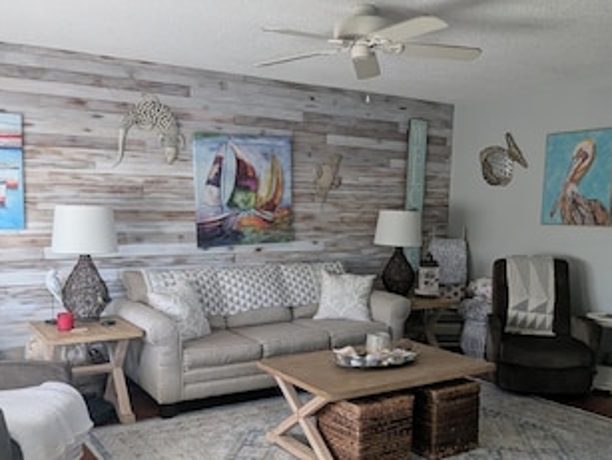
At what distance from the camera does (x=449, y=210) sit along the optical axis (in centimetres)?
625

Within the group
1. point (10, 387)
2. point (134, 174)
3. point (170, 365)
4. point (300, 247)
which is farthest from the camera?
point (300, 247)

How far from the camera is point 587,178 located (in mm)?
4938

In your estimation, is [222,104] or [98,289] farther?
[222,104]

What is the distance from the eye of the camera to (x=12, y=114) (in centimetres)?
399

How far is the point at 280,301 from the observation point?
4791 millimetres

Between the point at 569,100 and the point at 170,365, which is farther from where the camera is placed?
the point at 569,100

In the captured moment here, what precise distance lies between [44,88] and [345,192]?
2.63 metres

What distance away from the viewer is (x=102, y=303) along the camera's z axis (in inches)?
156

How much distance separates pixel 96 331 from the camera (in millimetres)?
3662

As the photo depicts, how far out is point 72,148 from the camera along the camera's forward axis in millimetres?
4212

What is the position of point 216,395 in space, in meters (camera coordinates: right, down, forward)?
(-0.61, 1.12, 3.92)

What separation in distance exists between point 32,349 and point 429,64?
3287 millimetres

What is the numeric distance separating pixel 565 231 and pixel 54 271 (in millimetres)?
4011

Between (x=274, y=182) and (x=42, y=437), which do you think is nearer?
(x=42, y=437)

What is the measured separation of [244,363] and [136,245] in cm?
127

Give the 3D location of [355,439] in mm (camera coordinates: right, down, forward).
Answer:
(240, 1033, 2869)

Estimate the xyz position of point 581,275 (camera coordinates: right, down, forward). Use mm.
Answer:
(2215, 396, 4985)

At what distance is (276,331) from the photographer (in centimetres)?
433

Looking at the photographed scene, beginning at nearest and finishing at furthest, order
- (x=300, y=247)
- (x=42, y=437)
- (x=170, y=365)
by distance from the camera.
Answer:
(x=42, y=437)
(x=170, y=365)
(x=300, y=247)

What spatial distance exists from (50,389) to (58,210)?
4.12 feet

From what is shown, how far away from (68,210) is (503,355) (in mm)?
3107

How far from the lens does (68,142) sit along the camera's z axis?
4.20 metres
